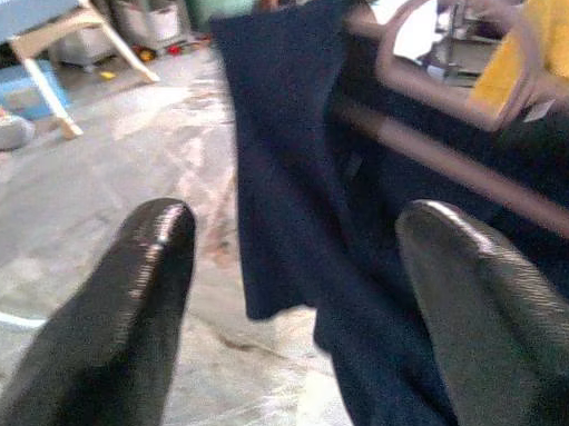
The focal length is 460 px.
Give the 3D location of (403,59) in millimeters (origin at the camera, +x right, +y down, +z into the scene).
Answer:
(64, -82, 242)

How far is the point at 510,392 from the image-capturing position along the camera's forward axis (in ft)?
0.214

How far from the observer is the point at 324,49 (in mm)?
239

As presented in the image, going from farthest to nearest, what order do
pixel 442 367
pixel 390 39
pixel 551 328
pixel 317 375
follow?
pixel 317 375, pixel 390 39, pixel 442 367, pixel 551 328

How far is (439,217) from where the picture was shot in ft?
0.291

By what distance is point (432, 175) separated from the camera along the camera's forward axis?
24.8cm

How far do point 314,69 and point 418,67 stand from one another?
0.195ft

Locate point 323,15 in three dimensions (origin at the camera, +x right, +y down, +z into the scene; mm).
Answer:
(21, -104, 235)

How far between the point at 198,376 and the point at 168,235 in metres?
0.933

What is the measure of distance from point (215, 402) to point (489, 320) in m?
0.920

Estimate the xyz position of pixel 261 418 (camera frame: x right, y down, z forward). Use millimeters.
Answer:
(-44, 394, 875)

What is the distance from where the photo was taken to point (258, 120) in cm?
27.7

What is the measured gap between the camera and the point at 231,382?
36.55 inches

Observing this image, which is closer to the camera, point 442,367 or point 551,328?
point 551,328

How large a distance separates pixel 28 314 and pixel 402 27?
1126mm

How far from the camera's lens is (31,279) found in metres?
1.160

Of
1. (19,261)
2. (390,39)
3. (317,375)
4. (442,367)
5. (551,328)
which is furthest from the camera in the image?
(19,261)

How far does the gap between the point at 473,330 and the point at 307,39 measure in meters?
0.205

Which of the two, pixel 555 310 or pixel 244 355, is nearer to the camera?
pixel 555 310

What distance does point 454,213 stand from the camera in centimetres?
8.9

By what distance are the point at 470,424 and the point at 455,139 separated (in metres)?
0.191

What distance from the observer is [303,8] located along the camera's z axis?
239 millimetres

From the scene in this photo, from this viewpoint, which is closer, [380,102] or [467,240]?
[467,240]
